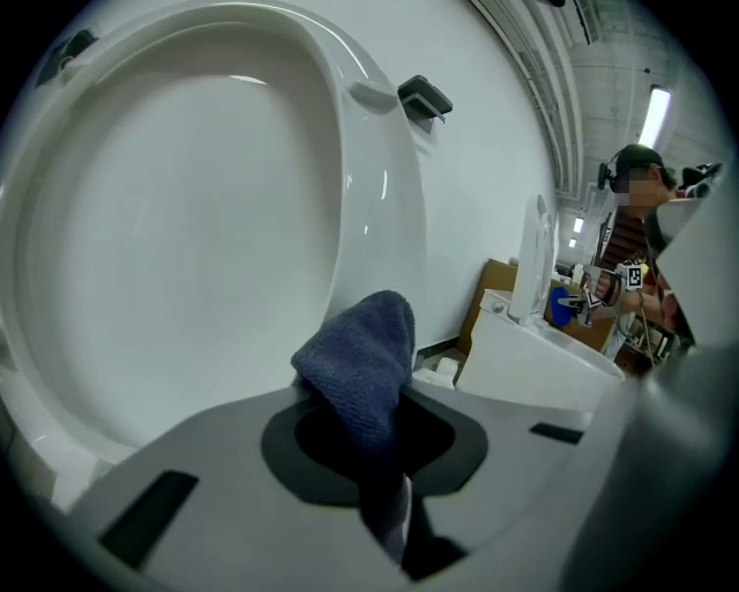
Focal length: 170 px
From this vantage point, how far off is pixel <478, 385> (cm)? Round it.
65
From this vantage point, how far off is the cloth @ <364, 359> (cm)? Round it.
8
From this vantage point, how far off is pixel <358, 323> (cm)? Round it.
9
